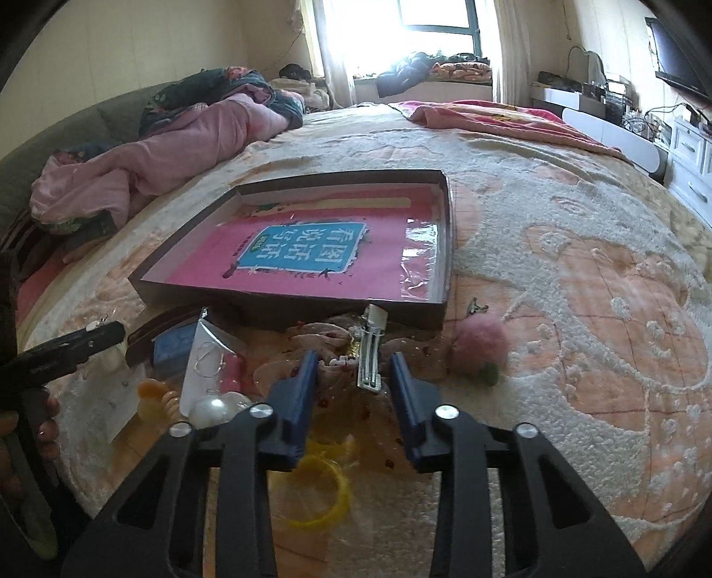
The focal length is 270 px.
(1) What's the camera depth reading for the spot at pixel 357,526?
[A] 26 millimeters [B] 87 millimeters [C] 48 millimeters
Solution: [B]
(2) What's the distance from my viewpoint to the spot at pixel 195,183?
[A] 1176 millimeters [B] 621 millimeters
Solution: [B]
(3) What's the camera depth reading for the spot at pixel 419,217?
[A] 489 millimeters [B] 279 millimeters [C] 855 millimeters
Solution: [B]
(4) Determine the additional camera distance of the spot at pixel 202,128 over the spot at pixel 567,308.
[A] 1095 millimeters [B] 498 millimeters [C] 2408 millimeters [D] 5296 millimeters
Solution: [B]
